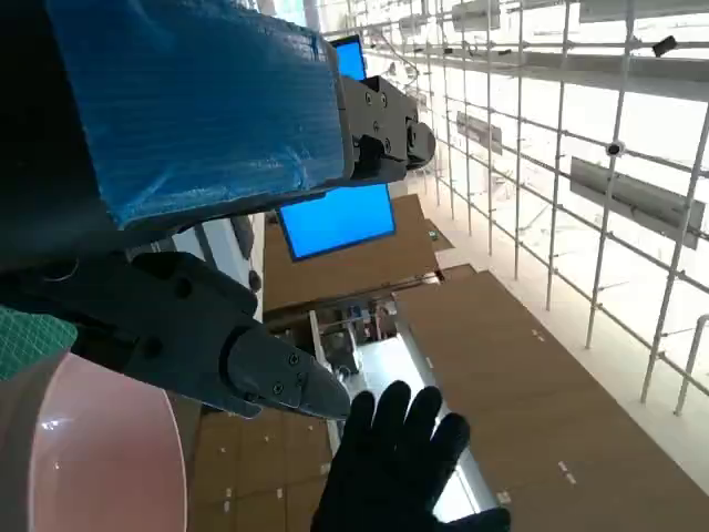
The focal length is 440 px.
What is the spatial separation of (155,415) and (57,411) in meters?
0.06

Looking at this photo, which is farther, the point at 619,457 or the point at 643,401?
the point at 643,401

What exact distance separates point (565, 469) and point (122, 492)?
2.25 metres

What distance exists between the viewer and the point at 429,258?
405.1cm

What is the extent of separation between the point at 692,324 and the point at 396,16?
15.244 ft

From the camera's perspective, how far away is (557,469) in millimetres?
2042

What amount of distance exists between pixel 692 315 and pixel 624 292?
0.52 m

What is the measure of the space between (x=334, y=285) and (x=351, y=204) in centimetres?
254.0

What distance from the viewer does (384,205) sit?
1.40 m

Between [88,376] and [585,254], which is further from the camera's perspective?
[585,254]

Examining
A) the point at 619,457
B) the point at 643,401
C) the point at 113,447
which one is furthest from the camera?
the point at 643,401

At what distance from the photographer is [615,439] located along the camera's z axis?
2102 mm

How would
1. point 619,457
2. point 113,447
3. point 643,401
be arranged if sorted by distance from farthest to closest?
point 643,401 > point 619,457 > point 113,447

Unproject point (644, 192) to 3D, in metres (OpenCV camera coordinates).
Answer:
(1.940, -0.510, 2.869)

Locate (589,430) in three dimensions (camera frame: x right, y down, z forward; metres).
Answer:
(1.191, 0.814, 2.166)

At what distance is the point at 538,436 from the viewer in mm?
2203

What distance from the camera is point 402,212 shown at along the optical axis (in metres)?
4.41

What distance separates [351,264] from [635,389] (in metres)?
2.36

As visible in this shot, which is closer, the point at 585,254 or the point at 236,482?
the point at 236,482

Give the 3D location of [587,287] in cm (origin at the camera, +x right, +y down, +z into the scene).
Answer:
(195.9, 15.7, 360.6)

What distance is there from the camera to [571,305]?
3.65 m

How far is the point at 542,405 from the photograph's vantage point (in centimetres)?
235.8

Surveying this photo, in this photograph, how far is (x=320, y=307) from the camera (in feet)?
12.64
